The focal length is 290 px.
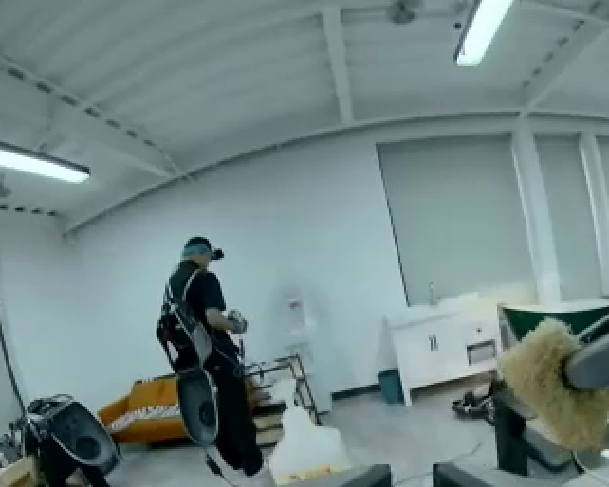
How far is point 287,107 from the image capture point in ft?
9.035

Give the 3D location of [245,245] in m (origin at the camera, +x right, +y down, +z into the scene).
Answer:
(-0.601, 0.011, 3.087)

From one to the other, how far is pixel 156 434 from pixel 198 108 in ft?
9.952

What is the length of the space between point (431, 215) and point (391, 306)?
1049 mm

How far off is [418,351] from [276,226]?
1853mm

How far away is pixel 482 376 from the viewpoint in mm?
2157

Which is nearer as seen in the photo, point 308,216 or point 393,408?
point 393,408

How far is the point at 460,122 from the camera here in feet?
9.038

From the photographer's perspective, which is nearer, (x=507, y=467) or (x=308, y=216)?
(x=507, y=467)

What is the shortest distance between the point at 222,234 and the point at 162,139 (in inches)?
42.92

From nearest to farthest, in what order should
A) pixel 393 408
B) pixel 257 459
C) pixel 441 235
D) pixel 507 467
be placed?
pixel 507 467 → pixel 257 459 → pixel 393 408 → pixel 441 235

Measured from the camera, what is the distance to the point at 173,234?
3.295m

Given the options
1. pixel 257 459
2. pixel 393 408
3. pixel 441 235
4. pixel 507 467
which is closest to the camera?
pixel 507 467

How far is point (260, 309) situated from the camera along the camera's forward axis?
297.5 cm

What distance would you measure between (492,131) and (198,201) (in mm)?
3210

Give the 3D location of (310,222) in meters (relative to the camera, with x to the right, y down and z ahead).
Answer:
(0.053, -0.209, 2.973)

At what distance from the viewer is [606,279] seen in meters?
2.096

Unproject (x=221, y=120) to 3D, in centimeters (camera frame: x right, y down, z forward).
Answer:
(-79.5, -114.1, 278.1)

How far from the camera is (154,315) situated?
10.686ft

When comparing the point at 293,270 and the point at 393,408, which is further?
the point at 293,270

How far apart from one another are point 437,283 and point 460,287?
257 mm

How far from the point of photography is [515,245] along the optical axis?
257.4cm

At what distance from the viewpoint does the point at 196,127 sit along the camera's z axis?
2.803 metres
